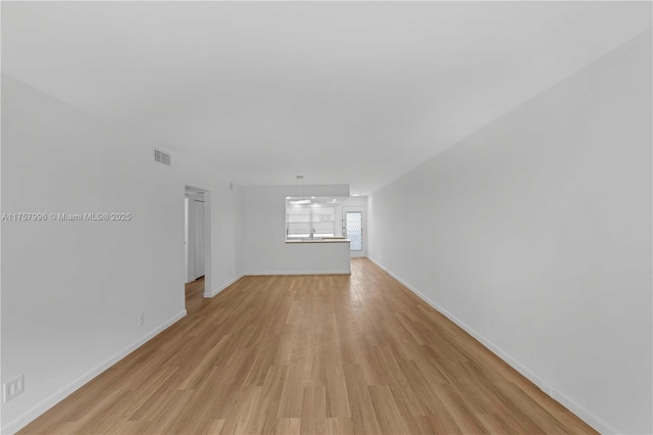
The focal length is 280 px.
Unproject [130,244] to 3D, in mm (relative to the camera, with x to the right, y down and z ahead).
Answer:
(-2215, 305, 3180)

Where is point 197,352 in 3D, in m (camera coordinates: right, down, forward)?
(-1.44, 1.51, 3.15)

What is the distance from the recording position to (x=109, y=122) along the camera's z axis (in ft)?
9.40

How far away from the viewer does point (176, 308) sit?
4.17 meters

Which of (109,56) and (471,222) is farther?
(471,222)

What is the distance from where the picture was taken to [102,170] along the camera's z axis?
2824mm

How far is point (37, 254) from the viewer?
2156 millimetres

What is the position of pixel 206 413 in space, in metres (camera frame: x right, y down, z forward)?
(-0.91, 1.49, 2.15)

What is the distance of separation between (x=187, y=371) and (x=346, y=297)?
3200 mm

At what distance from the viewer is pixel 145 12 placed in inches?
54.9

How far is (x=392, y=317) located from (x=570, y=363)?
237 centimetres

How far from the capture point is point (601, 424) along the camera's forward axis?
6.18 ft

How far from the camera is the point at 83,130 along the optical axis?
2.60 metres

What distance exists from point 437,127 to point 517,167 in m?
0.94

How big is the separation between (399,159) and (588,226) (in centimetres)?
311

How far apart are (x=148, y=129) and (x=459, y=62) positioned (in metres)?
3.11

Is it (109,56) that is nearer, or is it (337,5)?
(337,5)

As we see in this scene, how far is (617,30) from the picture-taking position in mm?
1612

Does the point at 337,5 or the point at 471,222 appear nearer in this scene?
the point at 337,5

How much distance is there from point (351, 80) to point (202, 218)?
21.0 ft

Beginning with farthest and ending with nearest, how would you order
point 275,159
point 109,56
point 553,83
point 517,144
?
1. point 275,159
2. point 517,144
3. point 553,83
4. point 109,56

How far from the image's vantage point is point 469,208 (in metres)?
3.62

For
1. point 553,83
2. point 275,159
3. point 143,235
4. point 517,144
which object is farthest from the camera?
point 275,159
